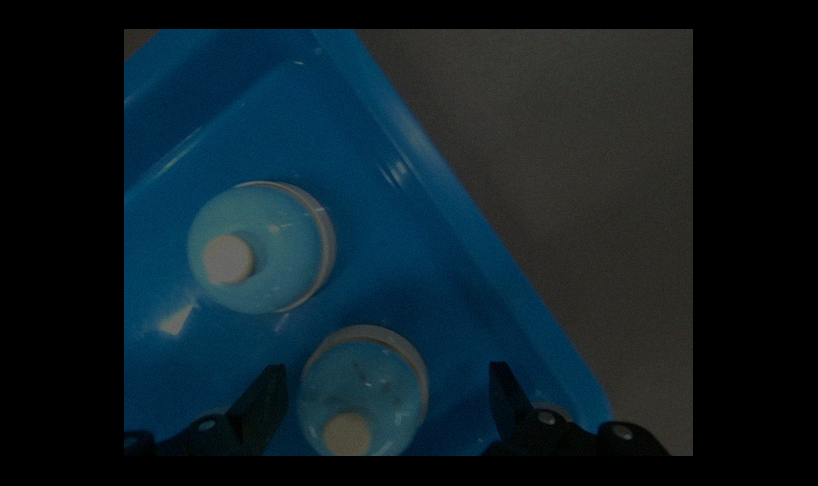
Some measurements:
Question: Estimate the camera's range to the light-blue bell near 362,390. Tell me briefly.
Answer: Approximately 14.4 cm.

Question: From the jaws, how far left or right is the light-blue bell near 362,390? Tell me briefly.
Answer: About 0.9 cm left.

